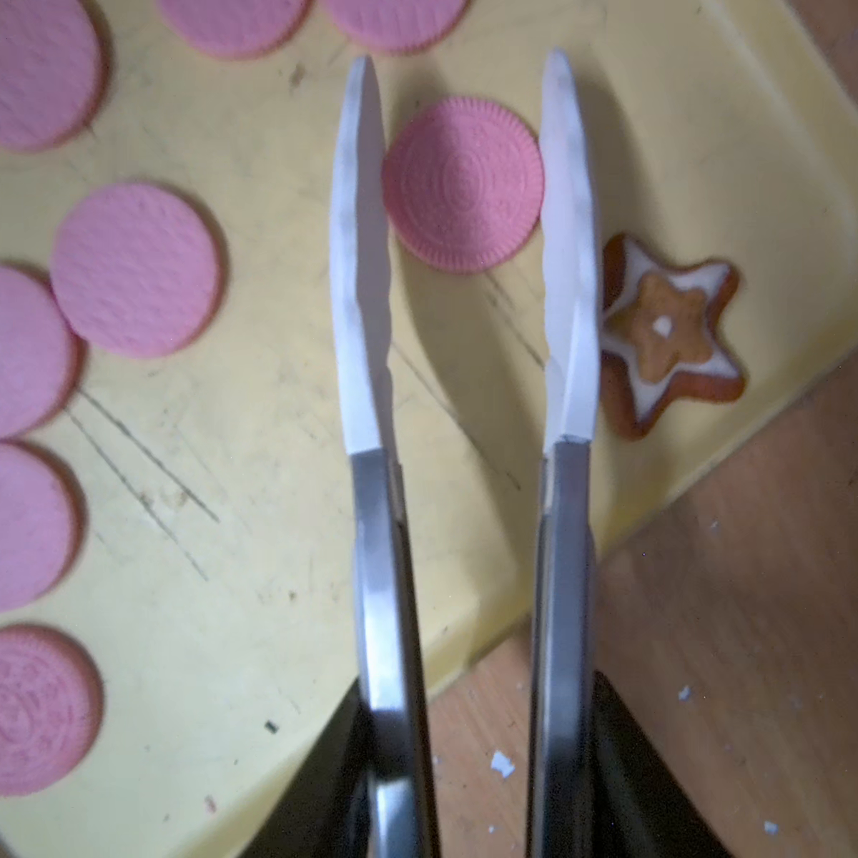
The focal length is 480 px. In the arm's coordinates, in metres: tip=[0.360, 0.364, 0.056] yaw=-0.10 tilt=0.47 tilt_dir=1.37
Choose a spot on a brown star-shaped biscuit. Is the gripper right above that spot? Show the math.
Brown star-shaped biscuit: pixel (666, 359)
Where the gripper would land: (463, 618)
Gap right in the picture ~ 0.050 m
Gap up in the picture ~ 0.066 m
Picture right, in the arm's axes = (cos(yaw), sin(yaw)) = (cos(-0.10), sin(-0.10)) = (0.995, -0.100)
Picture up, in the arm's axes = (-sin(yaw), cos(yaw)) = (0.100, 0.995)
Move = gap right * picture right + gap up * picture up = 0.050 * (0.995, -0.100) + 0.066 * (0.100, 0.995) = (0.056, 0.061) m
Target = tip + move = (0.360, 0.364) + (0.056, 0.061) = (0.416, 0.425) m
Distance to move = sqrt(0.056**2 + 0.061**2) = 0.083 m
Lined up (within 0.02 m)? 0.083 >= 0.02, so no
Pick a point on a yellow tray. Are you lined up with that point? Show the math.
Yellow tray: pixel (742, 162)
Where the gripper would land: (463, 618)
Gap right in the picture ~ 0.077 m
Gap up in the picture ~ 0.118 m
Picture right, in the arm's axes = (cos(yaw), sin(yaw)) = (cos(-0.10), sin(-0.10)) = (0.995, -0.100)
Picture up, in the arm's axes = (-sin(yaw), cos(yaw)) = (0.100, 0.995)
Move = gap right * picture right + gap up * picture up = 0.077 * (0.995, -0.100) + 0.118 * (0.100, 0.995) = (0.088, 0.110) m
Target = tip + move = (0.360, 0.364) + (0.088, 0.110) = (0.448, 0.474) m
Distance to move = sqrt(0.088**2 + 0.110**2) = 0.141 m
Lined up (within 0.02 m)? 0.141 >= 0.02, so no
